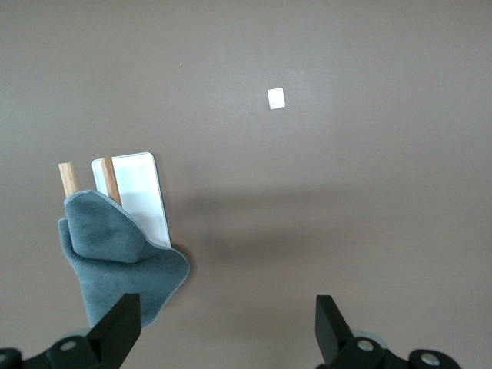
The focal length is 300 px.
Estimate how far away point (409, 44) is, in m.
0.457
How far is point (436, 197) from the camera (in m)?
0.492
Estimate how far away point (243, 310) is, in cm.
53.9
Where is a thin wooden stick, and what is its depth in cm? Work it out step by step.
Location: (108, 169)
Endpoints: (105, 157), (115, 201)
Span in the image = √((115 - 105)² + (201 - 157)²) = 45 px
Physical span ≈ 6.1 cm
Distance = focal length · physical span / span in the image = 300 · 6.1 / 45 = 40.7 cm
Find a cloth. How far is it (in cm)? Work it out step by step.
Location: (115, 261)
Endpoints: (58, 229), (160, 309)
Span in the image = √((160 - 58)² + (309 - 229)²) = 130 px
Physical span ≈ 18.6 cm
Distance = focal length · physical span / span in the image = 300 · 18.6 / 130 = 42.9 cm
